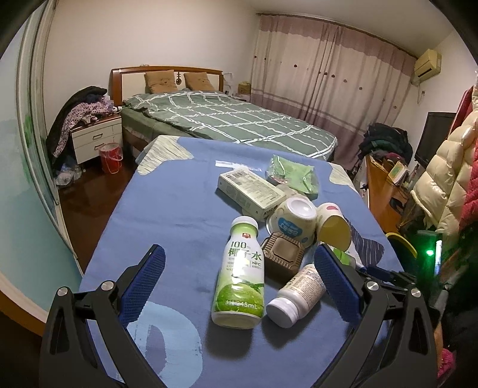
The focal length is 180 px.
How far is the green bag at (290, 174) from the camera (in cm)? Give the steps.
Physical size: about 13.8 cm
Edge pixels: (269, 165), (319, 186)
Size in pixels = sqrt((319 - 269)^2 + (186 - 165)^2) = 54 px
Distance = focal length * physical size / size in pixels = 180 * 13.8 / 54 = 46.0 cm
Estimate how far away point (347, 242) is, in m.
0.250
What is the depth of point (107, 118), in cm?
141.6
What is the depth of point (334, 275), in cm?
8.0
